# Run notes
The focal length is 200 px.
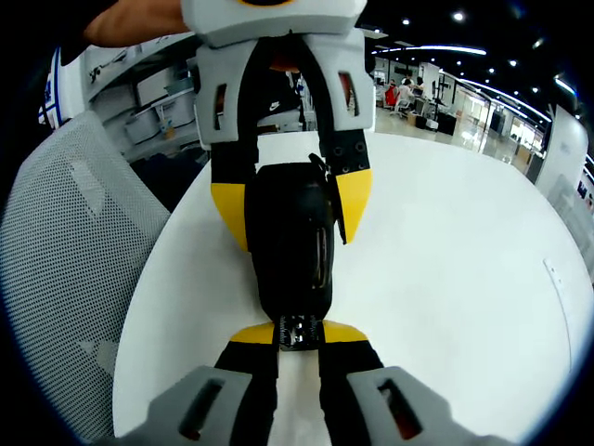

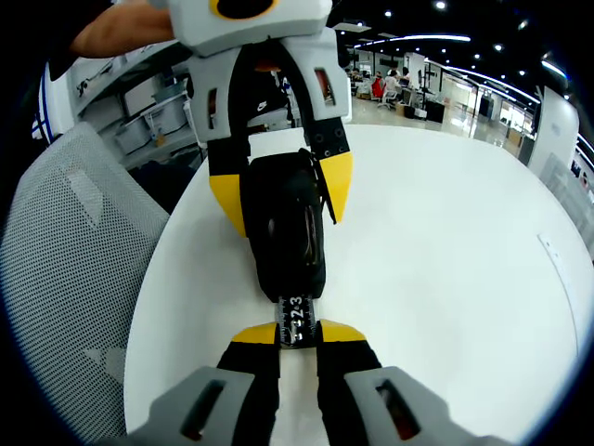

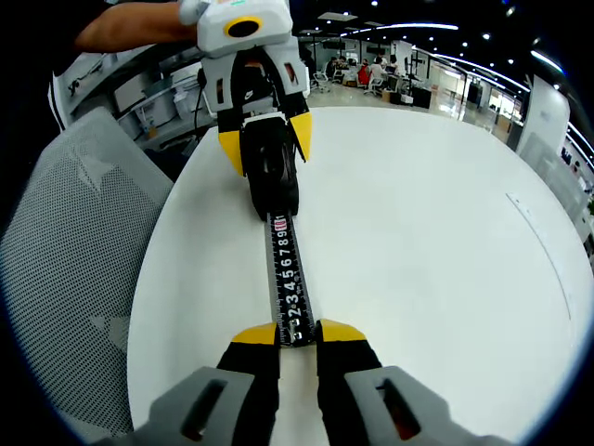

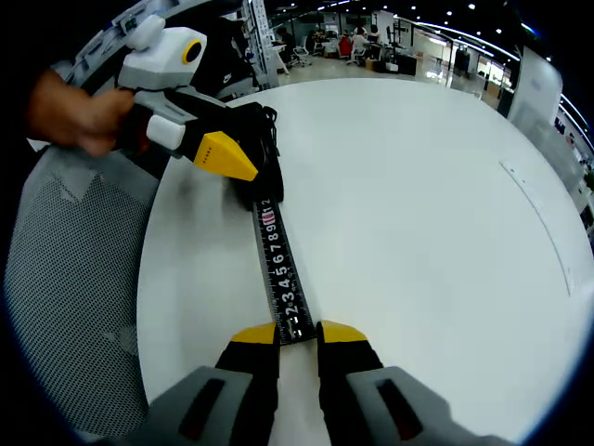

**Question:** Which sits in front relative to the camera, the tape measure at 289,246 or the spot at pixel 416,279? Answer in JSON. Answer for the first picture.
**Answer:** {"estimate": "tape measure at 289,246"}

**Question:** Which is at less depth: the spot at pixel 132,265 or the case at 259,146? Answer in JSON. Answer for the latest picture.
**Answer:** {"estimate": "case at 259,146"}

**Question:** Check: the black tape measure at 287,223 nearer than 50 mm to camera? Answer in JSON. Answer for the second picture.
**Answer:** {"estimate": false}

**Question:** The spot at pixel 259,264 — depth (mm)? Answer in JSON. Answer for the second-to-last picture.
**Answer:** {"estimate_mm": 161}

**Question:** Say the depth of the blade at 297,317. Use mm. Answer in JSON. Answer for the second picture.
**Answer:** {"estimate_mm": 112}

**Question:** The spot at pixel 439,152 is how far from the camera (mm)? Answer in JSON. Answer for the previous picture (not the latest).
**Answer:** {"estimate_mm": 288}

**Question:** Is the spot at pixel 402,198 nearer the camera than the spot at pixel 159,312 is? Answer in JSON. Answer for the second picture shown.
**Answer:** {"estimate": false}

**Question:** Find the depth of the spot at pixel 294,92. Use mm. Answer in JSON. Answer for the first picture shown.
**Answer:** {"estimate_mm": 806}

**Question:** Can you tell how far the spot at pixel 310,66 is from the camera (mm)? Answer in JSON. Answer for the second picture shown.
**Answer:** {"estimate_mm": 84}

